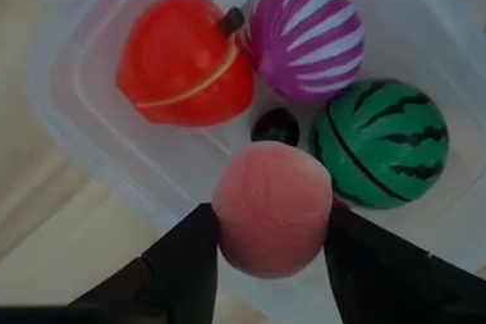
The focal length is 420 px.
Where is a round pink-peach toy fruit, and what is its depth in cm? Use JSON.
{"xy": [271, 208], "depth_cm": 9.7}
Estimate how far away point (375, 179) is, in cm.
17.6
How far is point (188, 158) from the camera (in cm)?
22.9
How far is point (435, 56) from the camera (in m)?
0.217
